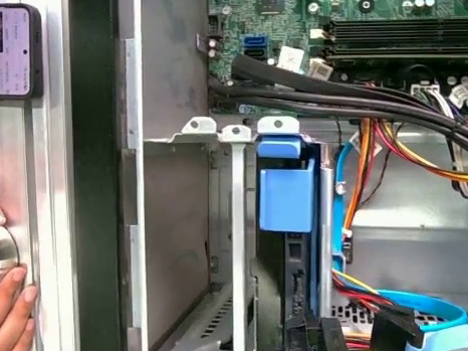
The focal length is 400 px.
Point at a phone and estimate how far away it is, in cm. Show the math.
Location: (4, 32)
Edge pixels: (5, 4), (5, 99)
Size in the image = 99 − 4 = 95 px
True size ≈ 7.9 cm
Distance from the camera = focal length × true size / size in the image = 400 × 7.9 / 95 = 33.3 cm
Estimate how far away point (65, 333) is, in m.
0.364
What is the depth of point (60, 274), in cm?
36.0
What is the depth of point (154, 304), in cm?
21.5
